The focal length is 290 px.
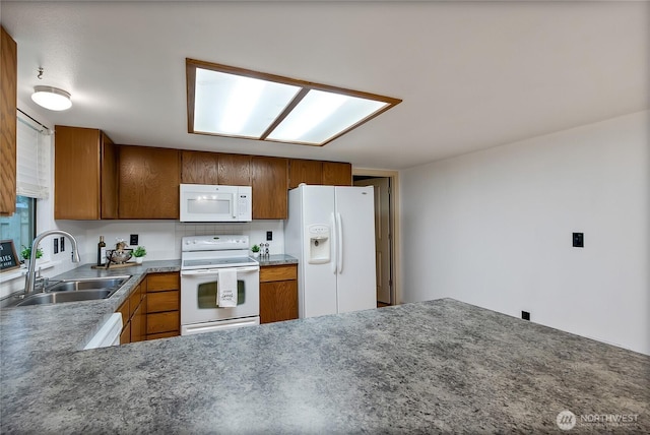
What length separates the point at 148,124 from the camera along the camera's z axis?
222 centimetres

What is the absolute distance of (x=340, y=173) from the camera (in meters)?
3.78

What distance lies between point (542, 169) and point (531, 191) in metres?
0.22

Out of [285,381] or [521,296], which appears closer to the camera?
[285,381]

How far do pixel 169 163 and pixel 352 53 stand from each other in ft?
7.93

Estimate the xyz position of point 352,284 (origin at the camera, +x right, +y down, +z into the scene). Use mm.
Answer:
(315, 751, 3252)

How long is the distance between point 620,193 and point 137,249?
421cm

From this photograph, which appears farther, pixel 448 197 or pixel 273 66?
pixel 448 197

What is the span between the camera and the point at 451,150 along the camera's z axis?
10.4 feet

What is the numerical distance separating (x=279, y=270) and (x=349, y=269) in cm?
78

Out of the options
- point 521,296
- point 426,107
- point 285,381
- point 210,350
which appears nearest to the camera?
point 285,381

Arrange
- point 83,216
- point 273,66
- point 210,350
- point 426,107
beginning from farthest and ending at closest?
point 83,216, point 426,107, point 273,66, point 210,350

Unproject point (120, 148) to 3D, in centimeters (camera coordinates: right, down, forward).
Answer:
(-200, -67, 282)

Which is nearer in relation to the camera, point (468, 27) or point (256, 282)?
point (468, 27)

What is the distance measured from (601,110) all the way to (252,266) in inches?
122

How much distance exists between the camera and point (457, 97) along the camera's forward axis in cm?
178

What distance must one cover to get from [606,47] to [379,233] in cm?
364

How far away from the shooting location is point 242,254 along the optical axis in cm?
343

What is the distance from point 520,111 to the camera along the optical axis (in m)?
2.02

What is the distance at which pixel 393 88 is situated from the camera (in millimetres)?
1652

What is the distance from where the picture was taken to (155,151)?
9.61 feet

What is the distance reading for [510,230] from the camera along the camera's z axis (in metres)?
2.87

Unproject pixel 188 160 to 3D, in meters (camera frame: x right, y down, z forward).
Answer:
(-1.44, -0.61, 3.04)
